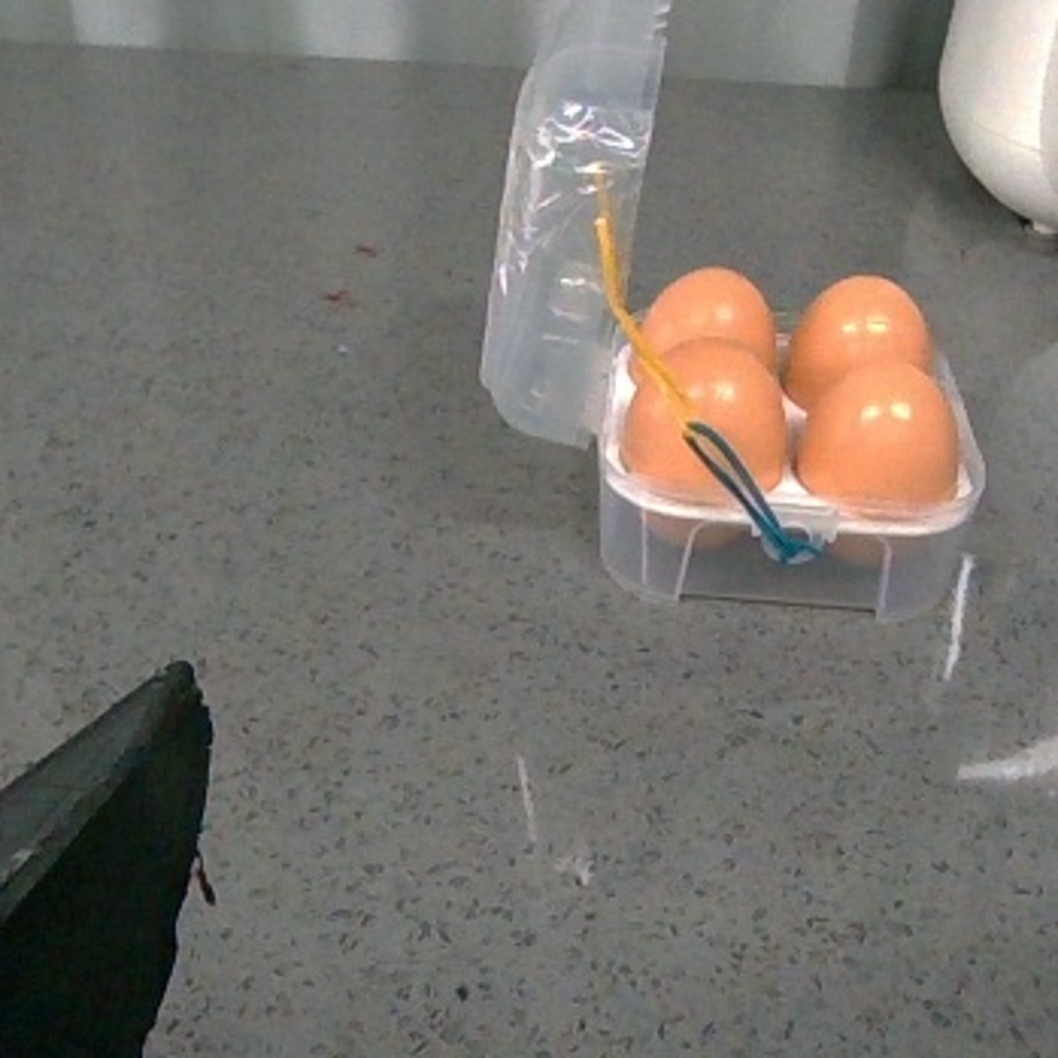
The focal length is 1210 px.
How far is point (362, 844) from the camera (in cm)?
24.4
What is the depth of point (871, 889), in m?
0.241
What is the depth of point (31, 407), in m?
0.380
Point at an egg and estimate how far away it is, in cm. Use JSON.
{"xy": [859, 322], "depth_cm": 32.9}
